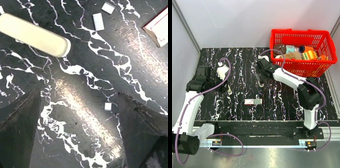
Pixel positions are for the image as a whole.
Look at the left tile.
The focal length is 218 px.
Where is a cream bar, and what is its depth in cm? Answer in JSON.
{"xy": [33, 35], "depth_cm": 29.2}
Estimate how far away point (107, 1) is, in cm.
33.0
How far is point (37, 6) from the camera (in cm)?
33.5
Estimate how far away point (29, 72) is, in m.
0.34
